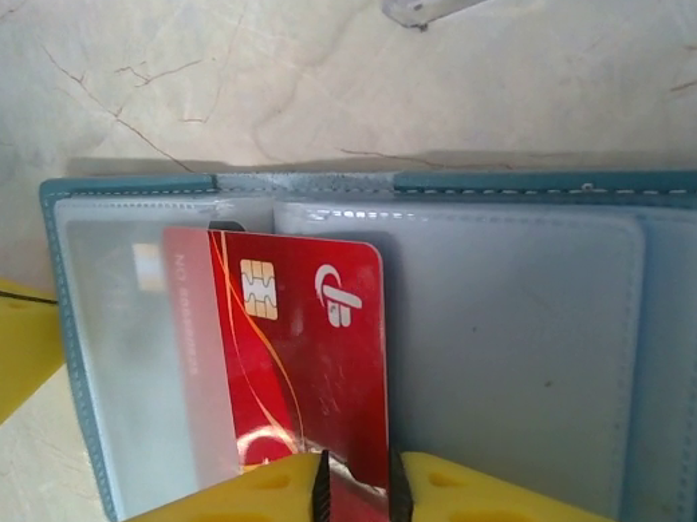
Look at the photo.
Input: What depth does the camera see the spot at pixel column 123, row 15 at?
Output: 11.7 cm
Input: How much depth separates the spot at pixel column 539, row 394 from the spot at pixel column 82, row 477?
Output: 10.0 cm
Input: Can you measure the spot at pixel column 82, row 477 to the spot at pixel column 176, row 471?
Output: 7.5 cm
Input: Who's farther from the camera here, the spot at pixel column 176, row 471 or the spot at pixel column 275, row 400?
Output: The spot at pixel column 176, row 471
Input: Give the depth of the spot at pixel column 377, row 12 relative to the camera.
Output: 8.7 cm
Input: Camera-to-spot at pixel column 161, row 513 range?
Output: 6.8 cm
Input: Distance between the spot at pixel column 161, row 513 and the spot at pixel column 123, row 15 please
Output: 10.3 cm
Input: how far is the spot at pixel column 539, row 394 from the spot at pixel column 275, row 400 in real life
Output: 5.0 cm
